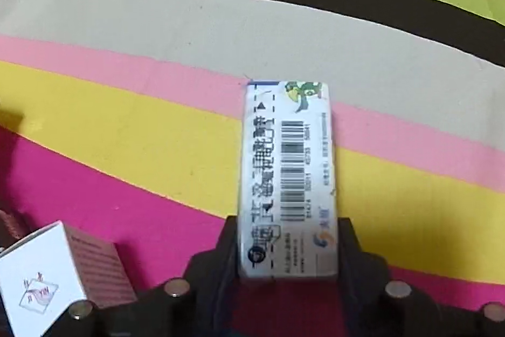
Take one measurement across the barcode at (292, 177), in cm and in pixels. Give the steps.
Actual size ≈ 3.5 cm
Endpoints: (292, 121), (292, 221)
Size in pixels = 221 − 121 = 100 px
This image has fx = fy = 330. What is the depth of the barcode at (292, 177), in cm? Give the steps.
Distance from the camera = focal length × actual size / size in pixels = 330 × 3.5 / 100 = 11.6 cm
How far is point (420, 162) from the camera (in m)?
0.141
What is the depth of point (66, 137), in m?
0.147
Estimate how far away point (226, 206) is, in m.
0.132
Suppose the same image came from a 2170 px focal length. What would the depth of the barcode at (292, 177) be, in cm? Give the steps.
Distance from the camera = focal length × actual size / size in pixels = 2170 × 3.5 / 100 = 76.0 cm
